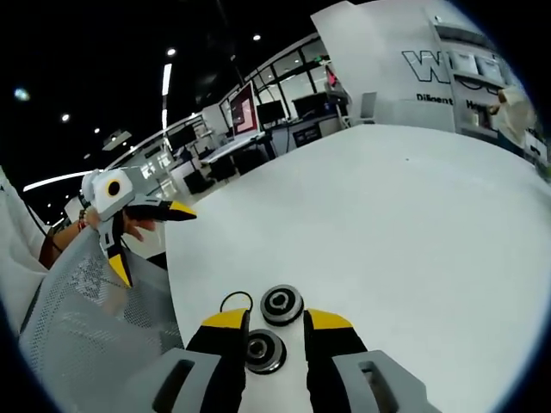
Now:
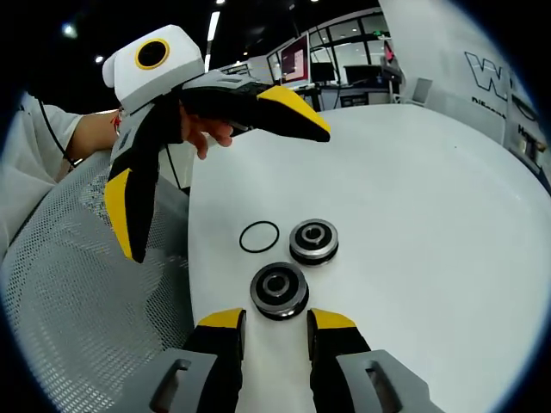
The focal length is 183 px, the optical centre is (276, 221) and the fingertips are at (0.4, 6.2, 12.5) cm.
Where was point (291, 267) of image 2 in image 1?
[267, 332]
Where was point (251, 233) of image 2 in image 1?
[229, 304]
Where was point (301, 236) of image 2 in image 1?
[269, 304]
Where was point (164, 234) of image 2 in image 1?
[148, 307]
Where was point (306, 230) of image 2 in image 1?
[273, 298]
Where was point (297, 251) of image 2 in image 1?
[269, 317]
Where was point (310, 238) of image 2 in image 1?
[277, 305]
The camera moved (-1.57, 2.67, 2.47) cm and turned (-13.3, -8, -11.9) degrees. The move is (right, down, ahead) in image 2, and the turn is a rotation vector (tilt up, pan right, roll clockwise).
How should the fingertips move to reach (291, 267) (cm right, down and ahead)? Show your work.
Match in image 1: (267, 332)
Lens distortion: too large to triangulate
Depth by eye ≈ 13.5 cm
Right of the camera = (x - centre x) · depth / focal length = (291 - 276) · 13.5 / 183 = 1.1 cm
Down from the camera = (y - centre y) · depth / focal length = (267 - 221) · 13.5 / 183 = 3.4 cm
From the fingertips = (right, down, depth) - fingertips = (1.1, 3.4, 13.5) - (0.4, 6.2, 12.5) = (0.7, -2.8, 1.0) cm
Between the fingers? no
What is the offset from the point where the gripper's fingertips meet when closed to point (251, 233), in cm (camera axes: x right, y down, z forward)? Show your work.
Match in image 1: (229, 304)
Lens distortion: too large to triangulate
Depth by eye ≈ 19.7 cm
Right of the camera = (x - centre x) · depth / focal length = (251 - 276) · 19.7 / 183 = -2.7 cm
Down from the camera = (y - centre y) · depth / focal length = (233 - 221) · 19.7 / 183 = 1.3 cm
From the fingertips = (right, down, depth) - fingertips = (-2.7, 1.3, 19.7) - (0.4, 6.2, 12.5) = (-3.1, -4.9, 7.2) cm
Between the fingers? no
